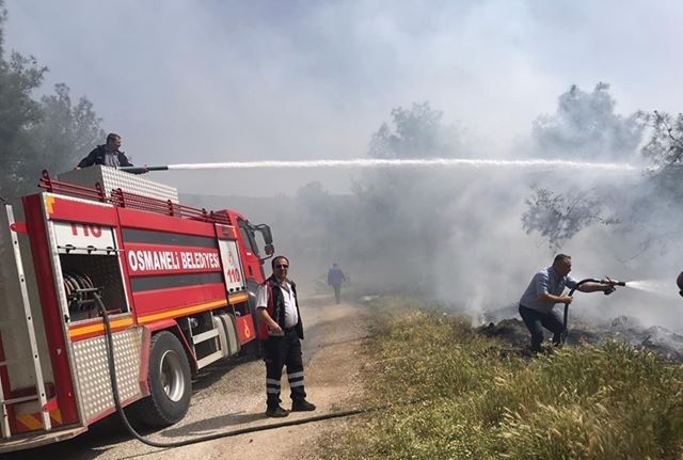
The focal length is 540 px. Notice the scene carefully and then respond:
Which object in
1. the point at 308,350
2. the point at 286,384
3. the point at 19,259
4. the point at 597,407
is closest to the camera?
the point at 597,407

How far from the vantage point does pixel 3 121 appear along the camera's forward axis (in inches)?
1040

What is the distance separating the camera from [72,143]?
114 feet

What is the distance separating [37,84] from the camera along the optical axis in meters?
28.3

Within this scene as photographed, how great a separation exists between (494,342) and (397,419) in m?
4.04

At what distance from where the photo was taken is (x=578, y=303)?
49.1 ft

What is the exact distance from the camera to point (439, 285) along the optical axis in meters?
25.4

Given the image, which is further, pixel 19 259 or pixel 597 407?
pixel 19 259

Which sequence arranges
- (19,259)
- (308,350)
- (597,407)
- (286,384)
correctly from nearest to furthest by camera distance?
(597,407)
(19,259)
(286,384)
(308,350)

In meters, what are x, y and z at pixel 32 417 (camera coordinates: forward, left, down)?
(4.65, 2.65, 1.61)

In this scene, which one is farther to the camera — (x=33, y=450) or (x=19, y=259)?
(x=33, y=450)

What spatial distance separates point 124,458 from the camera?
5.22m

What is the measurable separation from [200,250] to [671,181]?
10014 millimetres

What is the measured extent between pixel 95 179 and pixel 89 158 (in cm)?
202

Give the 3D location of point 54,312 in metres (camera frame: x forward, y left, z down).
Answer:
(4.75, 2.51, 0.72)

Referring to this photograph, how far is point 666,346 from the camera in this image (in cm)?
889

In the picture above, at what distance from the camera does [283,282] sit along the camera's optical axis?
6.28 meters

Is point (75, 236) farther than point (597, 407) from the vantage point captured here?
Yes

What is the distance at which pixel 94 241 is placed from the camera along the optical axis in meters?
5.49

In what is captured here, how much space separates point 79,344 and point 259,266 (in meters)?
6.19

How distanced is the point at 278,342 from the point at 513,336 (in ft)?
15.8

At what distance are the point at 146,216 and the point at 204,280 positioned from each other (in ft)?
5.39

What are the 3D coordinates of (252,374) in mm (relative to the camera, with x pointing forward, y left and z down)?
(8859, 1457, 2356)
